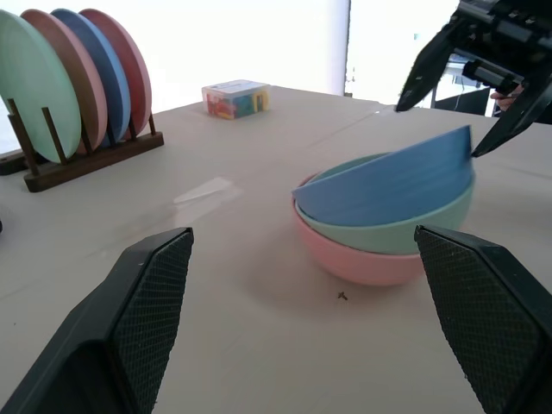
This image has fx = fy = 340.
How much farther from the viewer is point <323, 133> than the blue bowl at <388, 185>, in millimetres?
Approx. 391 millimeters.
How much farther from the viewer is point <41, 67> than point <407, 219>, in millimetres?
Approx. 206 millimeters.
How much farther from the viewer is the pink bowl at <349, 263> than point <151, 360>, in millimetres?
Approx. 174 millimeters.
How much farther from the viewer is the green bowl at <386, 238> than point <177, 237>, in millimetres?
Approx. 132 millimeters.
